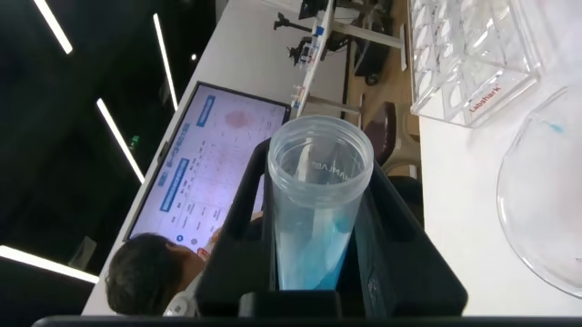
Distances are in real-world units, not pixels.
The vector from the point at column 389, row 66 to the point at column 551, row 113 has a length of 274 cm.
Relative to the camera, the point at column 59, row 301 sits at a depth of 408 cm.
The point at column 522, row 266 lies at roughly 22 cm from the camera.
